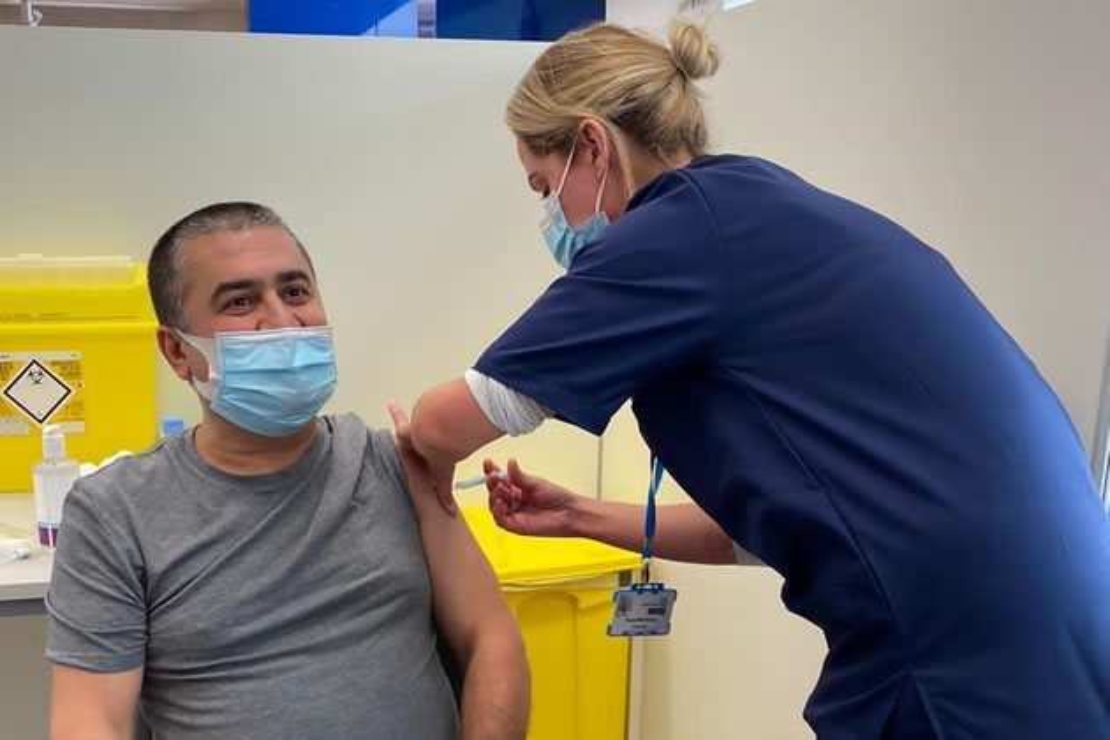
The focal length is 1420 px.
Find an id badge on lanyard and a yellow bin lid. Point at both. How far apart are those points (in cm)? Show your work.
Id badge on lanyard: pixel (643, 592), depth ~ 188.4 cm
Yellow bin lid: pixel (543, 554), depth ~ 242.8 cm
Offset across the image ~ 13.9 cm
Depth offset = 242.8 - 188.4 = 54.4 cm
Distance = sqrt(offset across the image**2 + depth offset**2) = sqrt(13.9**2 + 54.4**2) = 56.1 cm
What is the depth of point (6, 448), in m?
2.404
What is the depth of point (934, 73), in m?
1.881
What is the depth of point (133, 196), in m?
2.532
